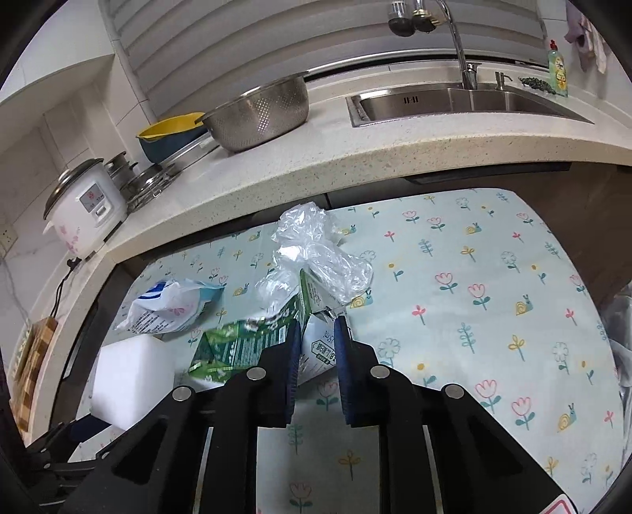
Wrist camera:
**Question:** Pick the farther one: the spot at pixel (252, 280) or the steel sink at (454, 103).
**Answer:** The steel sink at (454, 103) lies farther out.

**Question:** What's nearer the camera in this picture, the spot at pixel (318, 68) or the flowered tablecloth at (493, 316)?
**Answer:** The closer one is the flowered tablecloth at (493, 316).

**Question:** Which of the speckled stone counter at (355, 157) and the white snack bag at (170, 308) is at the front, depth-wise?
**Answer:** It looks like the white snack bag is nearer.

